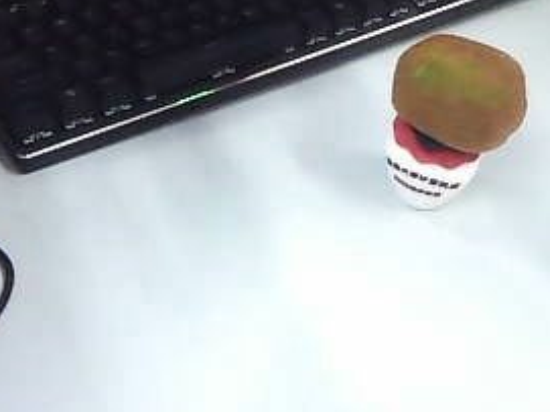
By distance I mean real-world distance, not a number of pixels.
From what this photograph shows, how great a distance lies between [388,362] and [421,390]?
20 millimetres

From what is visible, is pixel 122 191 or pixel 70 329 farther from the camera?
pixel 122 191

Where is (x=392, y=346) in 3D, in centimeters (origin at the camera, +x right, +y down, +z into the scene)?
(5.8, 6.8, 45.6)

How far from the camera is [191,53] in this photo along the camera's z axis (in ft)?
1.775

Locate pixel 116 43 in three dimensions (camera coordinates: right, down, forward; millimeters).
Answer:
(-94, -96, 543)

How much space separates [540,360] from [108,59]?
0.287 meters

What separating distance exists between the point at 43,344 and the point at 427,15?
0.340m

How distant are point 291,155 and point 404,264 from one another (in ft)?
0.326

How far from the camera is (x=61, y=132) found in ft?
1.668

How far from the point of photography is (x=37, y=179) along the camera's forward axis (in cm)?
50.8

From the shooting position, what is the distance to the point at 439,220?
520 mm

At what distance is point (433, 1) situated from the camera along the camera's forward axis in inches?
24.51

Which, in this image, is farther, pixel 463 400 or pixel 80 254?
pixel 80 254

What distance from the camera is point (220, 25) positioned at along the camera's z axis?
1.850 ft

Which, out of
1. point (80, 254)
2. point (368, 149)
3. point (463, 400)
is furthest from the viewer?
point (368, 149)

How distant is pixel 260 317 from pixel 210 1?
22.2 centimetres

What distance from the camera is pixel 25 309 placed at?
0.449 meters

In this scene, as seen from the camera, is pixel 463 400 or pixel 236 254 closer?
pixel 463 400

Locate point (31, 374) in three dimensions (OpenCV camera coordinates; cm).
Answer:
(-10.7, 7.4, 42.5)

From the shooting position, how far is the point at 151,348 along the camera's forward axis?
1.447 feet

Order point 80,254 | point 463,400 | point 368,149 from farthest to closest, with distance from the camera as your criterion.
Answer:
point 368,149 → point 80,254 → point 463,400

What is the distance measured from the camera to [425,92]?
45.7 cm

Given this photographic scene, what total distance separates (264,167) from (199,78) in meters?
0.068
